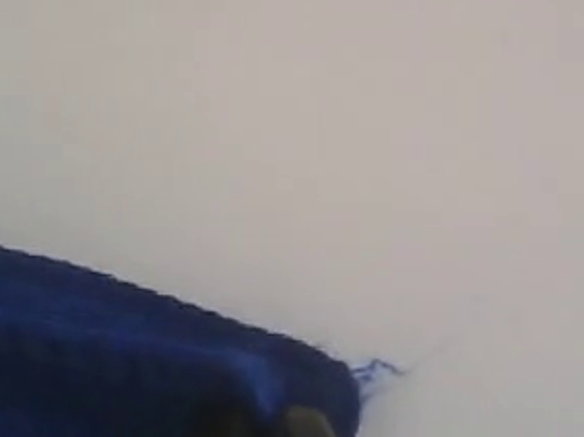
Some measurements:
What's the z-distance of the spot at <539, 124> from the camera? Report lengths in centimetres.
22.7

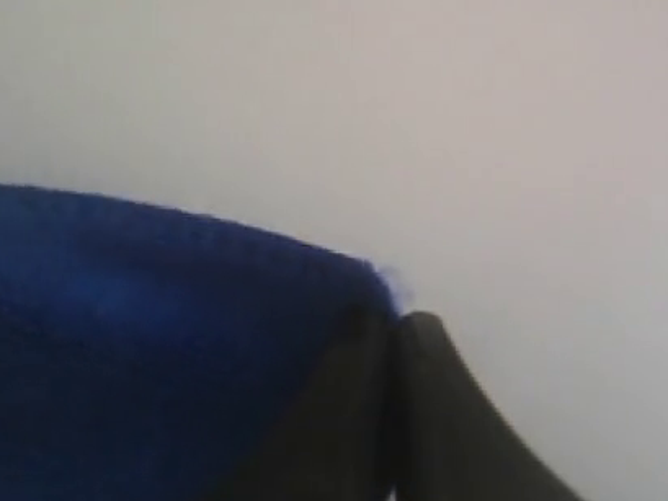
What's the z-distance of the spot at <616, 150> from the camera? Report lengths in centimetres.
20.1

